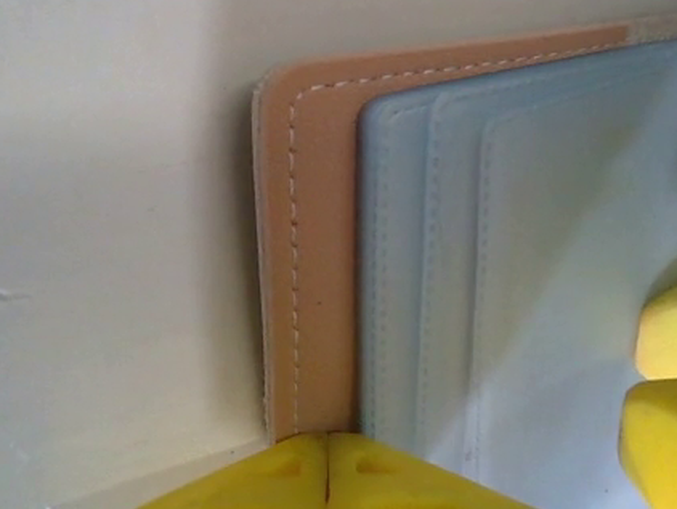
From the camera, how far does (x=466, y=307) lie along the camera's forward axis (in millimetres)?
92

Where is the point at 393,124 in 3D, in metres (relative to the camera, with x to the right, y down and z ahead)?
(0.006, -0.015, 0.074)

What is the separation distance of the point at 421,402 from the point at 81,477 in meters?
0.047

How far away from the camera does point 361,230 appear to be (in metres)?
0.079

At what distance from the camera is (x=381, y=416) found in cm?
9.1

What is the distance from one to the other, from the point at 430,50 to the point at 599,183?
0.038m

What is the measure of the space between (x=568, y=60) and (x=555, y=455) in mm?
73

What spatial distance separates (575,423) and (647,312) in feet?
0.079

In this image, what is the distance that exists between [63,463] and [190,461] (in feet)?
0.054

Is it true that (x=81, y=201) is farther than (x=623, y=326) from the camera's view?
No

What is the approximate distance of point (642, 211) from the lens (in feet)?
0.342

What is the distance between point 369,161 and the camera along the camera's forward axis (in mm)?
75

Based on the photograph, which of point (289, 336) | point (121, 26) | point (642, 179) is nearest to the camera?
point (121, 26)

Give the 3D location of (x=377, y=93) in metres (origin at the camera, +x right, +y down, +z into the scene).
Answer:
(0.005, -0.019, 0.074)

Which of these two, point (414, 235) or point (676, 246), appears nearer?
point (414, 235)

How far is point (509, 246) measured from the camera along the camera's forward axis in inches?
3.62

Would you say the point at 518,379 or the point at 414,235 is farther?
the point at 518,379

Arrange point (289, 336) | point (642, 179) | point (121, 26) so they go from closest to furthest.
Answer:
1. point (121, 26)
2. point (289, 336)
3. point (642, 179)

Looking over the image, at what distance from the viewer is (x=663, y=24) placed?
9.4cm

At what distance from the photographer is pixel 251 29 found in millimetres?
67

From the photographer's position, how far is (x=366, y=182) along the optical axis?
2.98 inches

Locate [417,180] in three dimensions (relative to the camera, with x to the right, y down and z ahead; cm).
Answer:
(1.0, -0.9, 7.9)
